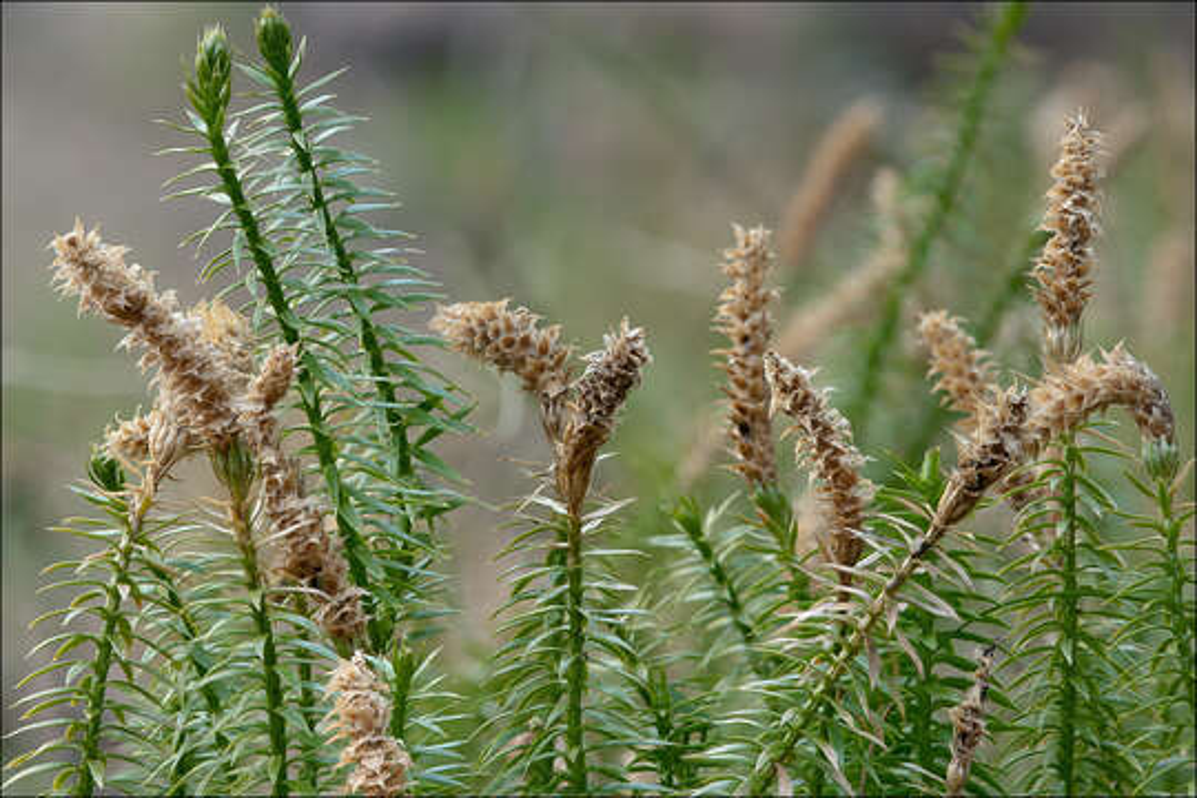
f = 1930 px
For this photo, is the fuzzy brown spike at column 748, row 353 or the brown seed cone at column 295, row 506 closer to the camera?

brown seed cone

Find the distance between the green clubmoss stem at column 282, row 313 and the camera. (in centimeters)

18.0

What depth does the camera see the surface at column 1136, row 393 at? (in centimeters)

17.3

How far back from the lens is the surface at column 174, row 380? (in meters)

0.169

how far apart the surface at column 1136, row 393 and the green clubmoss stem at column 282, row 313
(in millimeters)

78

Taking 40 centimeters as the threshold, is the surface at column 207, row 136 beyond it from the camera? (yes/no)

no

